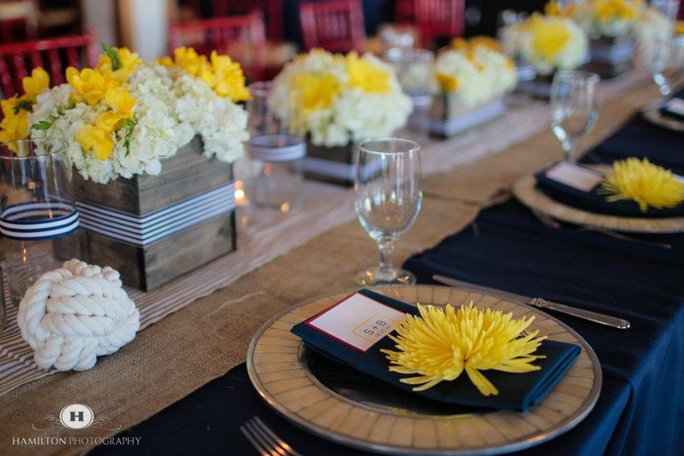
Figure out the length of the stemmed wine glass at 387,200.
approximately 0.17 metres
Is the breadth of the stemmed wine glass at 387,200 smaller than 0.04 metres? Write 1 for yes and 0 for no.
0
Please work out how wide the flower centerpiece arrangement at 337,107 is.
approximately 0.20 metres
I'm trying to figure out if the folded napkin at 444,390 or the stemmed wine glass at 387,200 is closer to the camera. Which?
the folded napkin
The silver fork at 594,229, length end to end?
approximately 0.19 metres
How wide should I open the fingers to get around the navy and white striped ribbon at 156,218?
approximately 0.03 metres
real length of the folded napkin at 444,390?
approximately 0.25 metres
